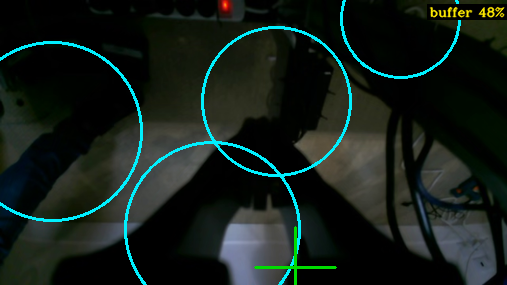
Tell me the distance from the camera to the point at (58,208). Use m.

Close to 0.906 m.

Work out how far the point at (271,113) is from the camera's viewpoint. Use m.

It's about 0.654 m away.

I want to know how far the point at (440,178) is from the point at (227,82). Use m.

The distance is about 0.921 m.

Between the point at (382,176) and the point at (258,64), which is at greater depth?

The point at (382,176) is further.

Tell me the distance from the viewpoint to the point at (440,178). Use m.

The camera is 0.867 m from the point at (440,178).

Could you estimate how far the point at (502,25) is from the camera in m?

About 0.539 m from the camera.

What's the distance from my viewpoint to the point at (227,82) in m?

Estimated at 0.594 m.

